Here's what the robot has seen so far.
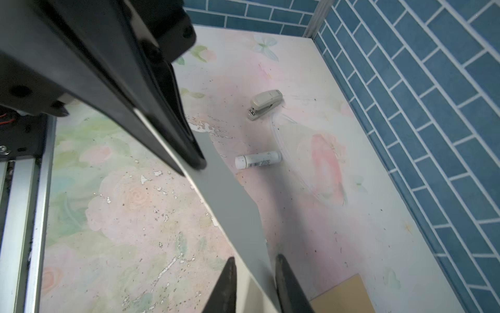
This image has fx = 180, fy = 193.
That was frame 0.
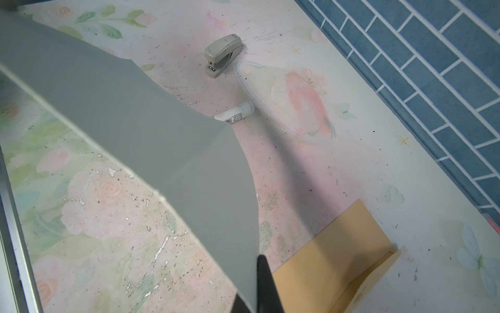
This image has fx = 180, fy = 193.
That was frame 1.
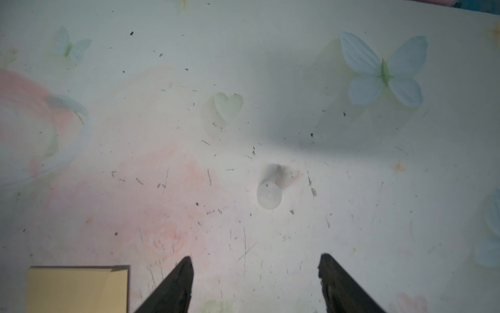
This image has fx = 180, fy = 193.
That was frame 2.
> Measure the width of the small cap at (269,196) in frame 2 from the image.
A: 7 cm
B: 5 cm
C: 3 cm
C
